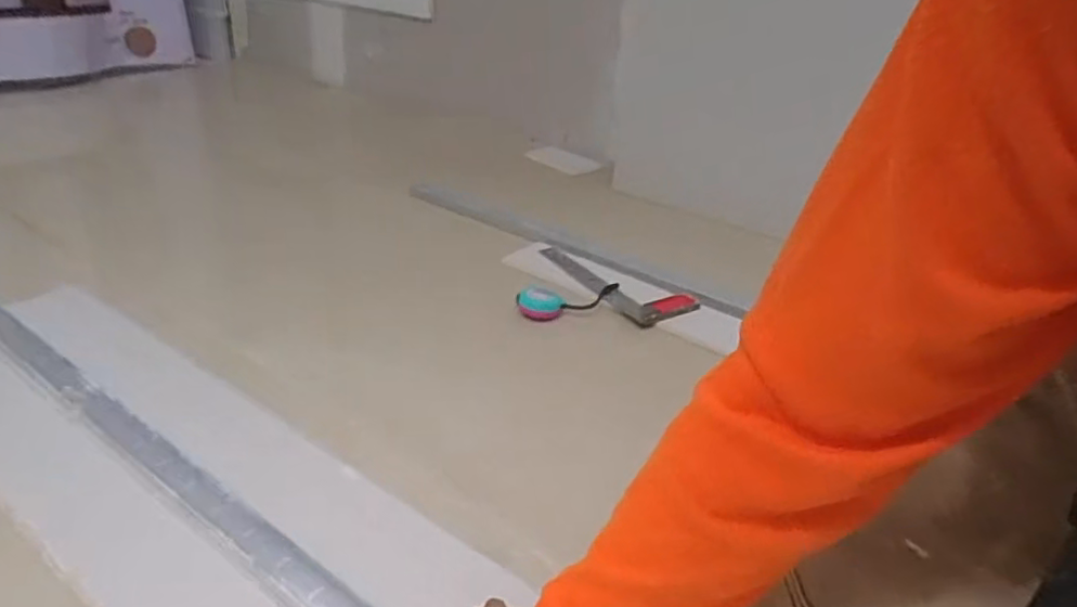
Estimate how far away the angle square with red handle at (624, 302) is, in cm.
118.5
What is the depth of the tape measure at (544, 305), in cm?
107.4
